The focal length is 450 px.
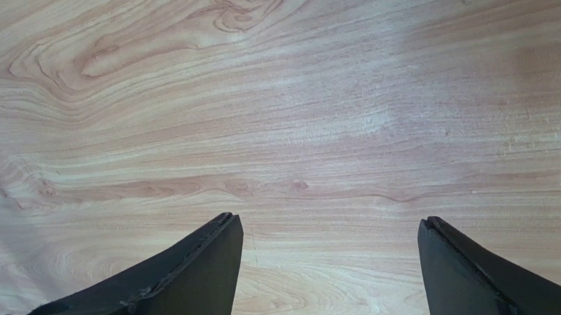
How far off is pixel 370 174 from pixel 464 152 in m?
0.051

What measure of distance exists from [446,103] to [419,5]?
0.141 feet

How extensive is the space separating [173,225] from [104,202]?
7.5 centimetres

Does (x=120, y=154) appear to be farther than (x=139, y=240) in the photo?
No

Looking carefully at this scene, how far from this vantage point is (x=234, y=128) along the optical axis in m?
0.266

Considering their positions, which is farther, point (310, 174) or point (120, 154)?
point (120, 154)

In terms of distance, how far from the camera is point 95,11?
0.278 m

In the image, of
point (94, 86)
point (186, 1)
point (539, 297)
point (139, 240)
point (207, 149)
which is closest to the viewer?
point (539, 297)

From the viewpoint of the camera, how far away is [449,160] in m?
0.203

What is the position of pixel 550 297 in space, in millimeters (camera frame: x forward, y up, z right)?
(72, -24, 47)

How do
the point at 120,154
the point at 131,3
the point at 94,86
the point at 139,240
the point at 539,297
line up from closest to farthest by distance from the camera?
the point at 539,297 → the point at 131,3 → the point at 94,86 → the point at 120,154 → the point at 139,240

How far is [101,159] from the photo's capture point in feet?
1.172

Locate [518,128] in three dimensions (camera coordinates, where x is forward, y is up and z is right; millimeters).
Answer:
(179, 12, 100)

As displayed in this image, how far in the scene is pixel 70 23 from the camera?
11.62 inches

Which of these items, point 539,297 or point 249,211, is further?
point 249,211

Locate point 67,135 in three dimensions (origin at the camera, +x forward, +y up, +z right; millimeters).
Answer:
(364, 16, -162)

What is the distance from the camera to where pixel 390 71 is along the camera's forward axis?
0.198m

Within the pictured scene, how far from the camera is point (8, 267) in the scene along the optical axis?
0.597 meters

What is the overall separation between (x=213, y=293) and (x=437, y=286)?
5.9cm

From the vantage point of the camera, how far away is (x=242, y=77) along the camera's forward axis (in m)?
0.244

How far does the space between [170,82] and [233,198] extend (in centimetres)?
8.3

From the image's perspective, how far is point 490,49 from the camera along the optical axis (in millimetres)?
170

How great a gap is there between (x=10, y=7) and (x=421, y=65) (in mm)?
279
